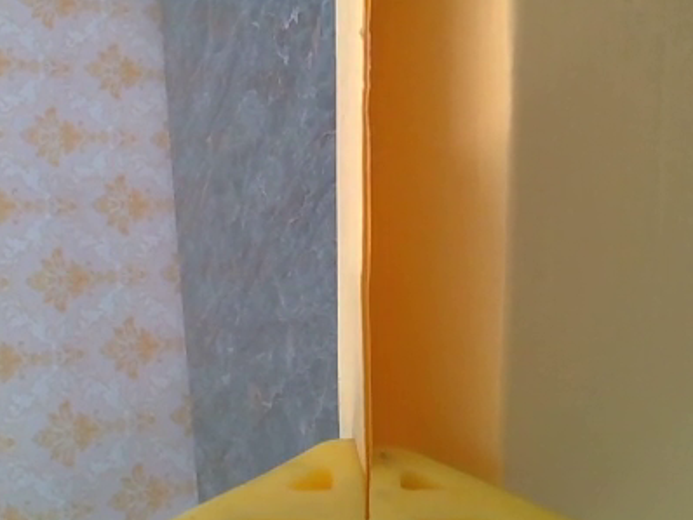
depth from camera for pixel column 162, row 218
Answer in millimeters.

Close to 702 mm.

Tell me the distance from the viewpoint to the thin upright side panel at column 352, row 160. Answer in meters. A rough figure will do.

0.09 m, roughly.

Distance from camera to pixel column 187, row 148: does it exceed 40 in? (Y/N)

N

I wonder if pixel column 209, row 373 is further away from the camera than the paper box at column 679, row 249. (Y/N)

Y

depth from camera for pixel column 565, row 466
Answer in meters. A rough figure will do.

Roughly 0.10 m.

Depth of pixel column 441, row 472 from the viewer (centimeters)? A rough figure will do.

Approximately 8 cm.

